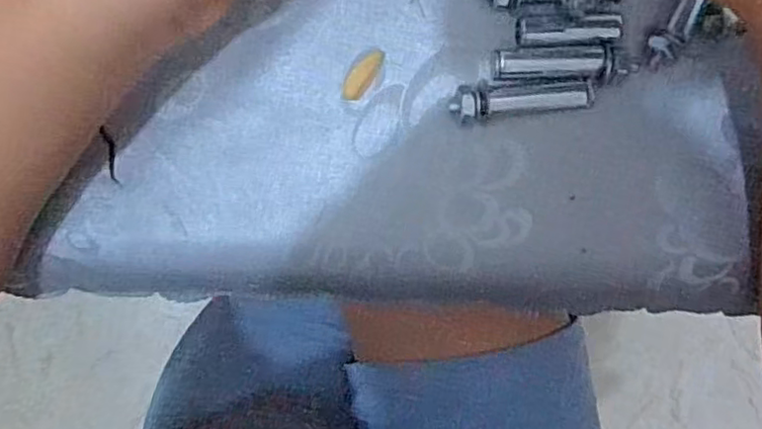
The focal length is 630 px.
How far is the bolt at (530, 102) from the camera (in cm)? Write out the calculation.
Endpoints: (448, 106), (594, 95)
Real size ≈ 5.5 cm
Size in the image = √((594 − 448)² + (106 − 95)²) = 146 px
Distance from the camera = focal length × real size ÷ size in the image = 630 × 5.5 ÷ 146 = 23.7 cm
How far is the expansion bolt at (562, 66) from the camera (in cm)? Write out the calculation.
Endpoints: (491, 64), (633, 68)
Real size ≈ 5.3 cm
Size in the image = √((633 − 491)² + (68 − 64)²) = 142 px
Distance from the camera = focal length × real size ÷ size in the image = 630 × 5.3 ÷ 142 = 23.5 cm
